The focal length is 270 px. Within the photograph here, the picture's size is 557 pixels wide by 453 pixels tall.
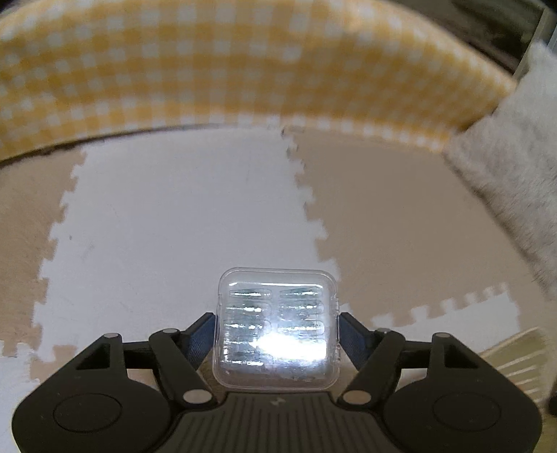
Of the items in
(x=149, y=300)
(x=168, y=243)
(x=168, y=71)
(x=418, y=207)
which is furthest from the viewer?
(x=418, y=207)

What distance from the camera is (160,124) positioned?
328mm

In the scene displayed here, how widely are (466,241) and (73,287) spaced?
0.48m

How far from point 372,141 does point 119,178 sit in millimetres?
370

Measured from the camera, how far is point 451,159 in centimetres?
42.0

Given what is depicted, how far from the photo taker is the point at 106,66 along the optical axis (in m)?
0.23

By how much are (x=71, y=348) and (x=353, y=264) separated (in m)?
0.28

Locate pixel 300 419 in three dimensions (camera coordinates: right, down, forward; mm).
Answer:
(5, 43, 48)

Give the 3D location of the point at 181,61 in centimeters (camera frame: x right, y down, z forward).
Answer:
(-10.9, -19.3, 25.2)

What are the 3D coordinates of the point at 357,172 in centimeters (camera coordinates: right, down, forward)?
(10.5, -7.3, 34.6)

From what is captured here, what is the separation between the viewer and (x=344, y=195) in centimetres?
31.4

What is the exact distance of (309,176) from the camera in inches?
12.70

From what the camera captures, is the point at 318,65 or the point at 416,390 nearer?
the point at 416,390

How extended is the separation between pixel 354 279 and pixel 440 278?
4.62 inches

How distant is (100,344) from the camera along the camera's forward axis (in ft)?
0.25

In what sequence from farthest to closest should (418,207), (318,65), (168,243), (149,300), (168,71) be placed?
(418,207), (318,65), (168,71), (168,243), (149,300)

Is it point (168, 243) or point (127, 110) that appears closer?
point (168, 243)

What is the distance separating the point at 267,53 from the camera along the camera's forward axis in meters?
0.26

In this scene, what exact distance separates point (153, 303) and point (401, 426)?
0.21m

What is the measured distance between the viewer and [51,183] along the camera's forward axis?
10.05 inches

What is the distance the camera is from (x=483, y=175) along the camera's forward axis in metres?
0.37

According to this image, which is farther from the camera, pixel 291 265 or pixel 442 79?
pixel 442 79

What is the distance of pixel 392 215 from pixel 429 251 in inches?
2.54
